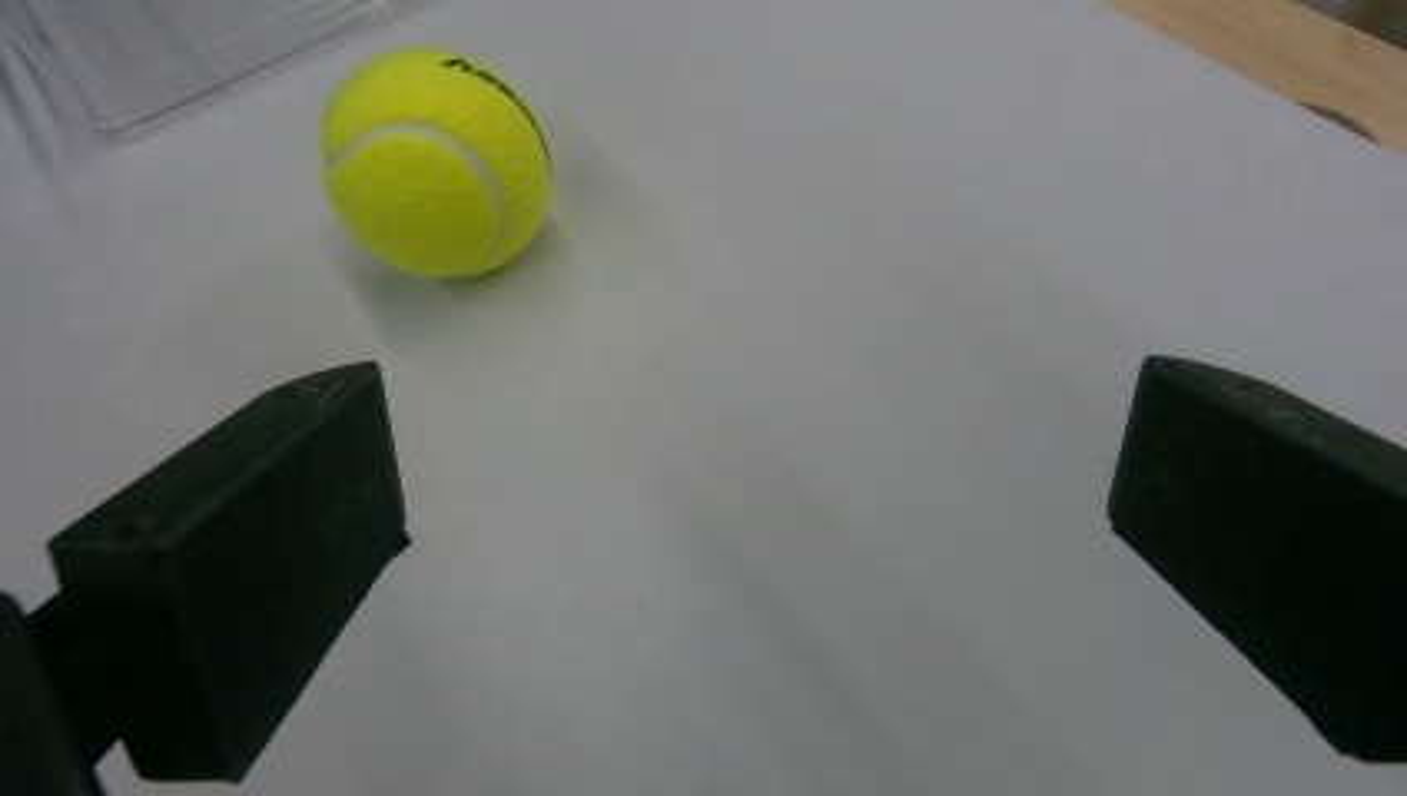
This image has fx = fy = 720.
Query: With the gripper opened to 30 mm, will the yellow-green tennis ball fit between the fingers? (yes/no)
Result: No.
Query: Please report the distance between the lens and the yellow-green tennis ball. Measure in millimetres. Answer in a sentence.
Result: In this image, the depth of the yellow-green tennis ball is roughly 192 mm.
